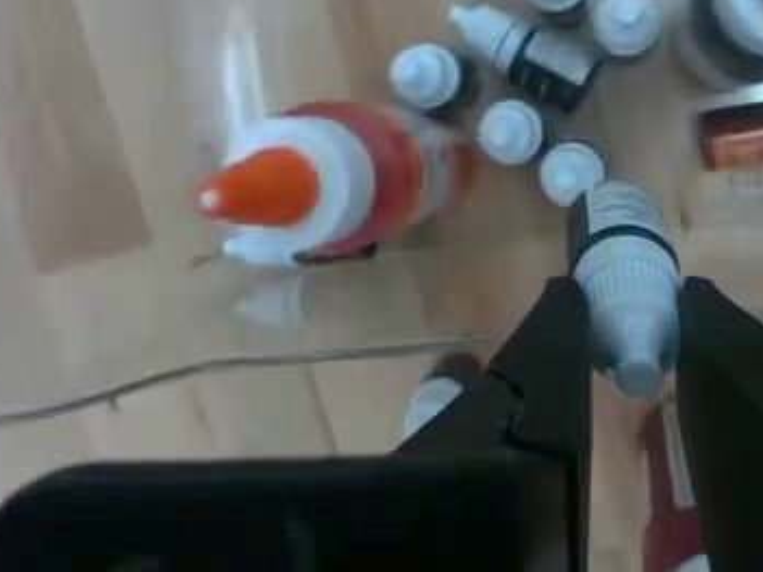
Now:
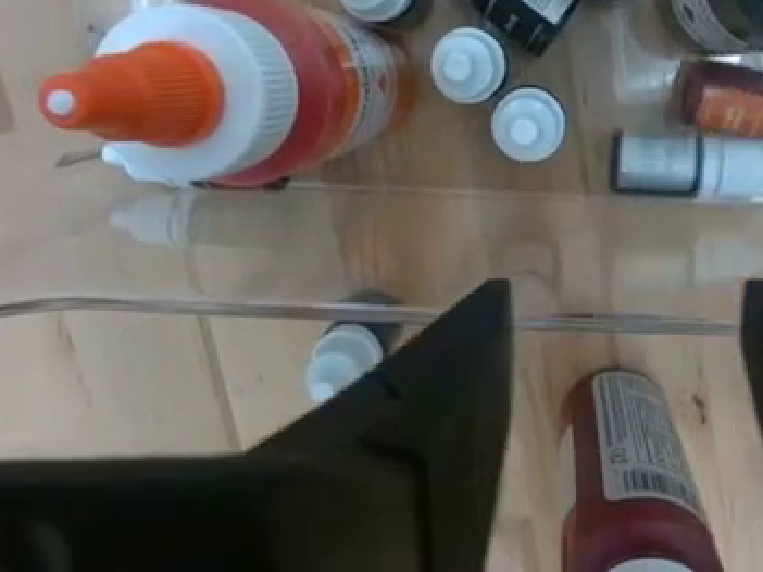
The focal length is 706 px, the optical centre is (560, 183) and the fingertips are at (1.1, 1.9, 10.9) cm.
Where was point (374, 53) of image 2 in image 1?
[433, 133]
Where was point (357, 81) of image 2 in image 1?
[421, 159]
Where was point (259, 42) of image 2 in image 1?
[340, 138]
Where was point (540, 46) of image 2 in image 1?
[572, 105]
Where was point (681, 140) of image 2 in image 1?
[709, 167]
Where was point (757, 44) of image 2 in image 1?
[752, 78]
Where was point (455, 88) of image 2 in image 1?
[503, 152]
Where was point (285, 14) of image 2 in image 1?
[358, 114]
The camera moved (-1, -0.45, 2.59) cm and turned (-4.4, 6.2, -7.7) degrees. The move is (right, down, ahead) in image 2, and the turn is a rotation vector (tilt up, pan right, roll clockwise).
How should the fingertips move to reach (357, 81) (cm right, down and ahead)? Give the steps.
Match in image 1: (421, 159)
Lens distortion: small, but the parallax is too slight for a reliable depth
Estimated depth ~ 14.2 cm
Right of the camera = (x - centre x) * depth / focal length = (357 - 560) * 14.2 / 706 = -4.1 cm
Down from the camera = (y - centre y) * depth / focal length = (81 - 183) * 14.2 / 706 = -2.1 cm
From the fingertips = (right, down, depth) - fingertips = (-4.1, -2.1, 14.2) - (1.1, 1.9, 10.9) = (-5.2, -4.0, 3.3) cm
Would closing now pinch that exact spot? no
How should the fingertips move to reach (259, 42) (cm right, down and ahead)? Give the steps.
Match in image 1: (340, 138)
Lens distortion: small
Without the rotation = (340, 138) rotated by (4.4, -6.2, 7.7) degrees = (263, 44)
Disparity in x = 263 - 259 = 4 px, too small to triangulate
Estimated depth ~ 11.1 cm
Right of the camera = (x - centre x) * depth / focal length = (259 - 560) * 11.1 / 706 = -4.7 cm
Down from the camera = (y - centre y) * depth / focal length = (42 - 183) * 11.1 / 706 = -2.2 cm
From the fingertips = (right, down, depth) - fingertips = (-4.7, -2.2, 11.1) - (1.1, 1.9, 10.9) = (-5.8, -4.1, 0.2) cm
Would closing now pinch that exact spot? no
